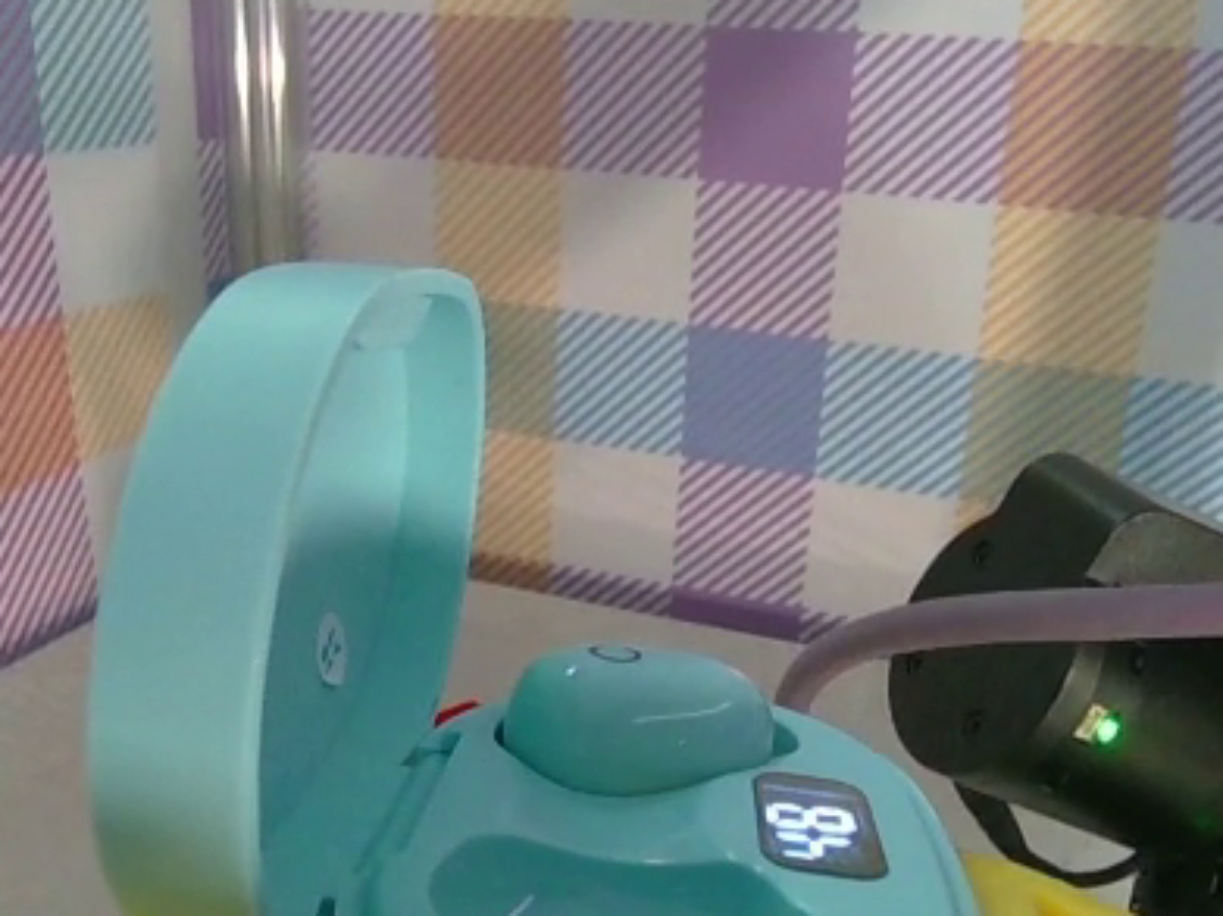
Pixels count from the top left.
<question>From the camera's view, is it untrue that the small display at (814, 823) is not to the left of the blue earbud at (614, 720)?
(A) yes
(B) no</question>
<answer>B</answer>
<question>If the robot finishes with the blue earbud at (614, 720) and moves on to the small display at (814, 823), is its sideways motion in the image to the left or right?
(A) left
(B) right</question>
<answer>B</answer>
